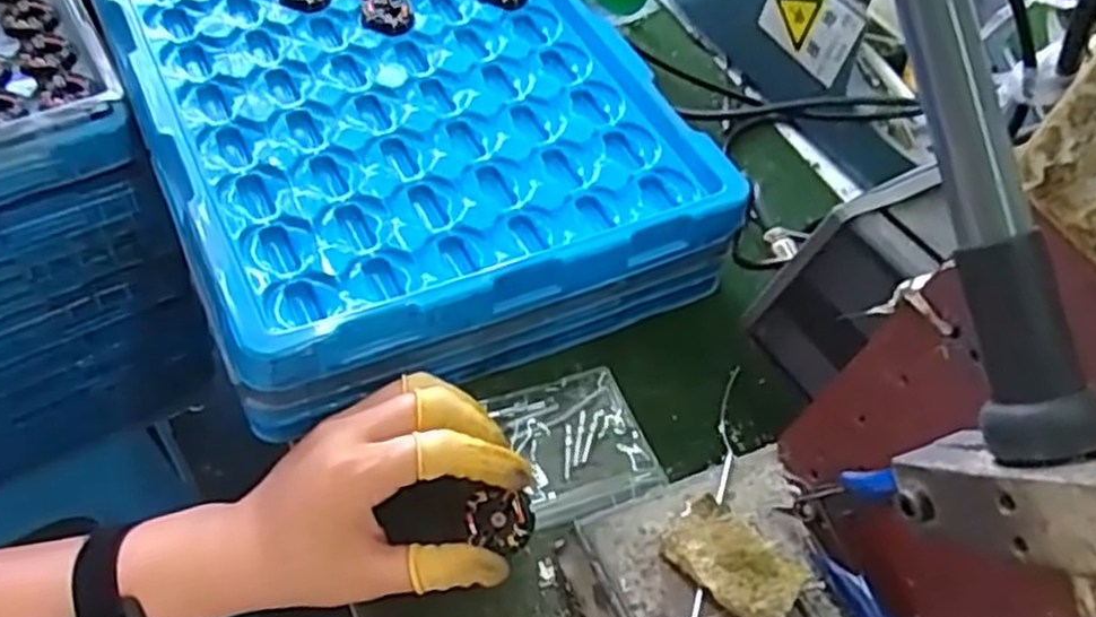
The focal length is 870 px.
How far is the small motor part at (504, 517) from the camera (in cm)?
37.4
